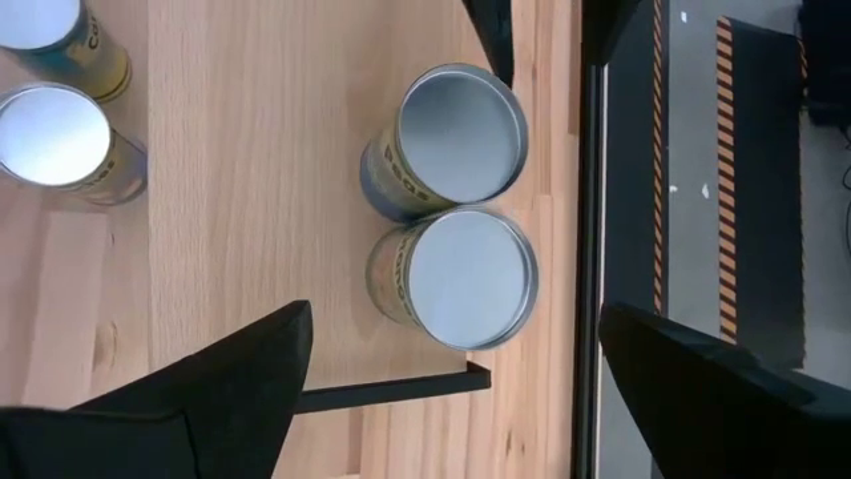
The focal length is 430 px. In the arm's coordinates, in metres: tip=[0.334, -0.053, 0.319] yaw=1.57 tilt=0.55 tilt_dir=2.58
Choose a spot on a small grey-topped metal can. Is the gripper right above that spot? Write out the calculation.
Small grey-topped metal can: at (67, 153)
Where the gripper would land: (351, 298)
Error right in the image ≈ -0.179 m
Error up in the image ≈ 0.093 m
Image right, in the arm's axes = (cos(yaw), sin(yaw)) = (cos(1.57), sin(1.57)) = (0.001, 1.000)
Image up, in the arm's axes = (-sin(yaw), cos(yaw)) = (-1.000, 0.001)
Move = error right × image right + error up × image up = -0.179 × (0.001, 1.000) + 0.093 × (-1.000, 0.001) = (-0.093, -0.179) m
Goal = tip + move = (0.334, -0.053) + (-0.093, -0.179) = (0.241, -0.232) m
Length of the move = √((-0.093)² + (-0.179)²) = 0.202 m
Lined up (within 0.02 m)? 0.202 ≥ 0.02, so no
